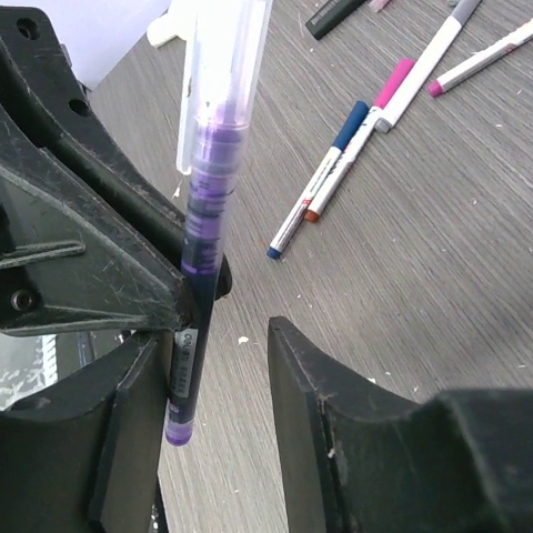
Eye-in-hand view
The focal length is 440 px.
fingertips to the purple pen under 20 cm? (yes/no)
yes
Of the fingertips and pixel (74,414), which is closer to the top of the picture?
the fingertips
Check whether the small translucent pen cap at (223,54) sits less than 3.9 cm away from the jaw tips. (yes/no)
no
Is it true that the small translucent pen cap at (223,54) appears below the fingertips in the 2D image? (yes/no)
no
